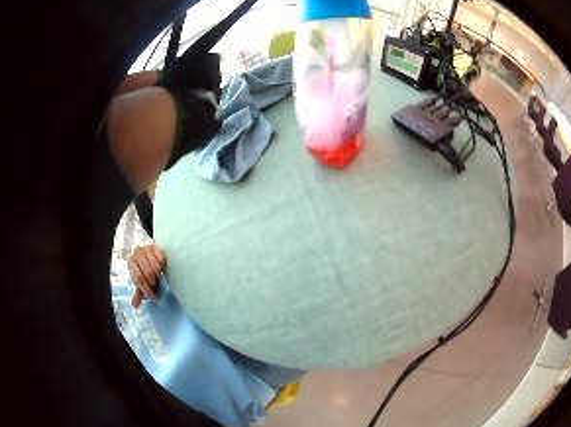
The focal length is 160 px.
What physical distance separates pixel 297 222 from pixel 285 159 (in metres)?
0.090

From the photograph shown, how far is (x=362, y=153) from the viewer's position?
0.561 ft

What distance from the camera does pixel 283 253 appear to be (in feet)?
0.571

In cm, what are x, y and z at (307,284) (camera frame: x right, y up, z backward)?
(1.9, -7.3, -15.4)

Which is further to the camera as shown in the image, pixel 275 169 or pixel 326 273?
pixel 275 169

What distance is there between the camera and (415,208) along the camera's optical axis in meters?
0.127

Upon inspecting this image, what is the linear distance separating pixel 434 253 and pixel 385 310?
0.249 feet

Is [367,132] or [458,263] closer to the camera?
[458,263]

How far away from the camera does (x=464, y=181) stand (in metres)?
0.102

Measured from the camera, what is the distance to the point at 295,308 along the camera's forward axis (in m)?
0.151

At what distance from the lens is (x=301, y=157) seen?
204 millimetres

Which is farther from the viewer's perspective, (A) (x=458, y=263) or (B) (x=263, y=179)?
(B) (x=263, y=179)

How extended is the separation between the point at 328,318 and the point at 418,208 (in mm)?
148

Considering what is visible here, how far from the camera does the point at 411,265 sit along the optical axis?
114 mm

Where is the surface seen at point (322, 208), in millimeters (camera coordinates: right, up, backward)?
(40, 5, -171)

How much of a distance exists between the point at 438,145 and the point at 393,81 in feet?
0.682

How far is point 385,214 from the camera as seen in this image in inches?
5.49

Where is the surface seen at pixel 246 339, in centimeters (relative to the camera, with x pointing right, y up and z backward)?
(-6.2, -15.3, -15.9)

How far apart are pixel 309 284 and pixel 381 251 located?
0.080 metres

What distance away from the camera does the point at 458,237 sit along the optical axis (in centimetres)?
9.4

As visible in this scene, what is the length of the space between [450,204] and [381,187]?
3.36 inches
